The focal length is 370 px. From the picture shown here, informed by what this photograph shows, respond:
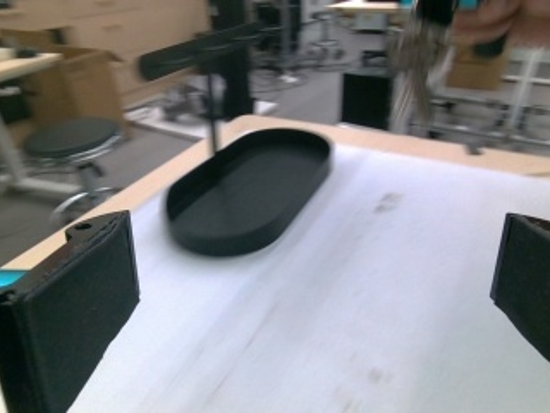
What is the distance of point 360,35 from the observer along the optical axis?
15.492ft

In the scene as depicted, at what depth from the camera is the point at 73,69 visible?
188.7 cm

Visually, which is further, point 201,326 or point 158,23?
point 158,23

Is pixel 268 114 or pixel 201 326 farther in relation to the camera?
pixel 268 114

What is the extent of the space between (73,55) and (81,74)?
14.1 centimetres

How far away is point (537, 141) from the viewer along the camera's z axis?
2030 millimetres

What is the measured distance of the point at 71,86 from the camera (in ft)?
6.243

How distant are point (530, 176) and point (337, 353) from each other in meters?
0.435

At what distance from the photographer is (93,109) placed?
2052mm

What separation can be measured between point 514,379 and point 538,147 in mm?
2195

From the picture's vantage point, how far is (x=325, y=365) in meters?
0.290

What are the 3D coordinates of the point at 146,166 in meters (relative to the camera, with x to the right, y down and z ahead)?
(-0.700, -0.221, 2.040)

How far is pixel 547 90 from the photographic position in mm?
2625

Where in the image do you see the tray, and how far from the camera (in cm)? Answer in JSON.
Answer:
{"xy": [246, 184], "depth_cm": 52.4}

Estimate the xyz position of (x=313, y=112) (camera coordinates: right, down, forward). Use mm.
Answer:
(257, -625, 2490)

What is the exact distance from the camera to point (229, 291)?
0.357 metres

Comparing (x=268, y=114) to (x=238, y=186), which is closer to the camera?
(x=238, y=186)

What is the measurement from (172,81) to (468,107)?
2.310 metres
